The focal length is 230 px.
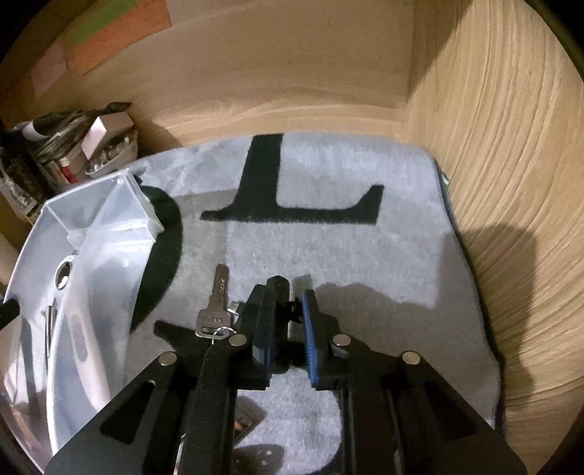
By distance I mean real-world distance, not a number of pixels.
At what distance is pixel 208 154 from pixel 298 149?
0.12m

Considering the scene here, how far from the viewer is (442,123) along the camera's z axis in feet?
0.56

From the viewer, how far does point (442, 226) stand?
173mm

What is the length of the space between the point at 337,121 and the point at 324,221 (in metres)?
0.19

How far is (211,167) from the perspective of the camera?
0.25 m

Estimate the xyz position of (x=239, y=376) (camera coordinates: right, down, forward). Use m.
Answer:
(-0.015, 0.043, 0.062)

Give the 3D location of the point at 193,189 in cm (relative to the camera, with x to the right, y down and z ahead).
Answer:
(-10.5, -5.9, 23.3)

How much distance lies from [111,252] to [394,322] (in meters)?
0.27

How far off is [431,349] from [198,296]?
0.17 meters

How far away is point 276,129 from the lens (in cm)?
30.8

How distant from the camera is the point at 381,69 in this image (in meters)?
0.21

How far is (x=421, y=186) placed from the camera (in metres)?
0.19

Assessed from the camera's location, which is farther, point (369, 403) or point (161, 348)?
point (161, 348)

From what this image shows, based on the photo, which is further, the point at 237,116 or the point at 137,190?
the point at 237,116

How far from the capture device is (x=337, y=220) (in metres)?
0.19

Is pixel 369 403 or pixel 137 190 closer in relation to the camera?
pixel 369 403

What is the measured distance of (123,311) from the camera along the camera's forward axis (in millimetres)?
152

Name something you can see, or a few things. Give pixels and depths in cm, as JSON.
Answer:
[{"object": "key", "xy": [214, 307], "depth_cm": 15.4}, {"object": "mat", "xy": [347, 256], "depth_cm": 17.0}]
